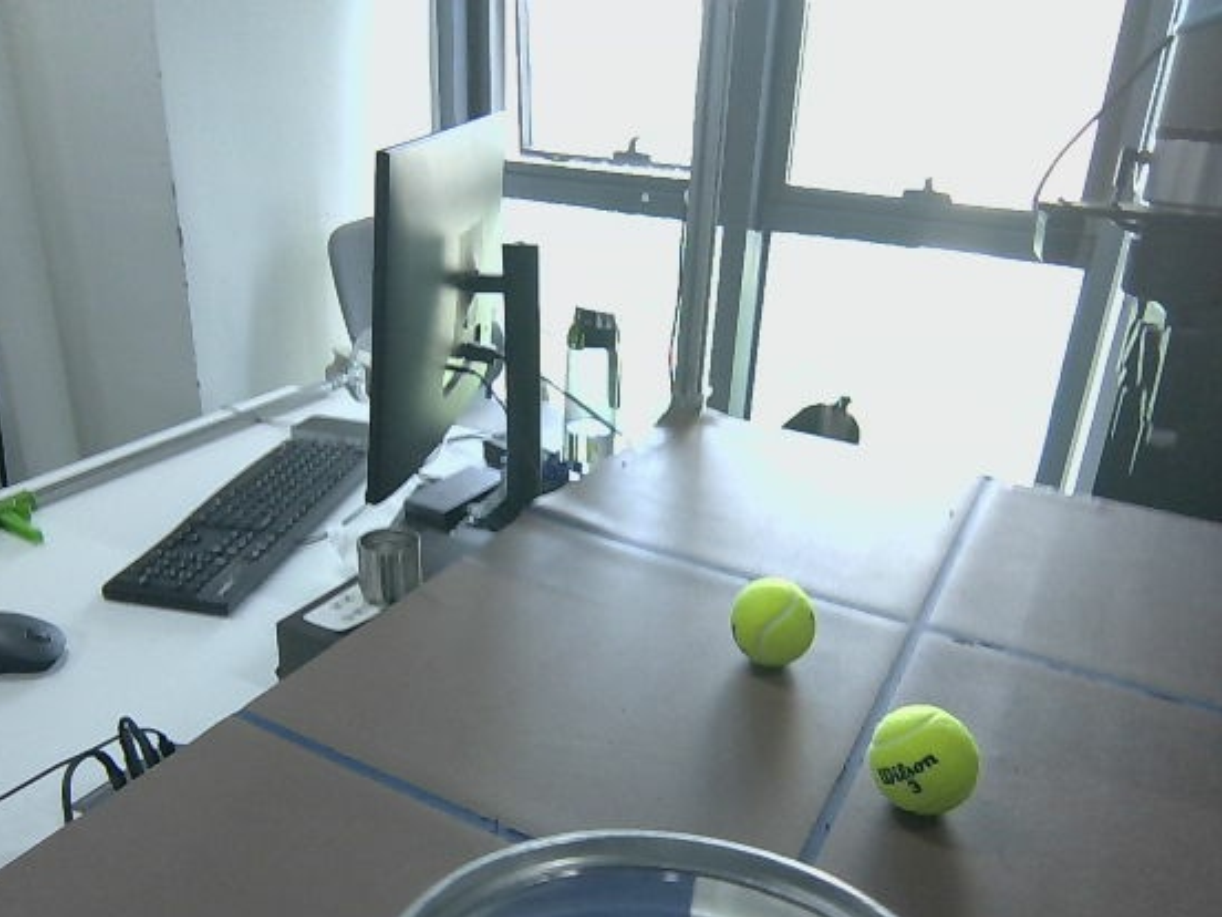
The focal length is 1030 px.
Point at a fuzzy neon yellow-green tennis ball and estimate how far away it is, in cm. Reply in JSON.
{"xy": [924, 754], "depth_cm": 64.0}
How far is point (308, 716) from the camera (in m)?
0.735
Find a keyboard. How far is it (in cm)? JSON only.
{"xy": [235, 541], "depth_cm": 115.7}
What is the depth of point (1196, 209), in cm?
62.8
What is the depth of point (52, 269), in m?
2.255
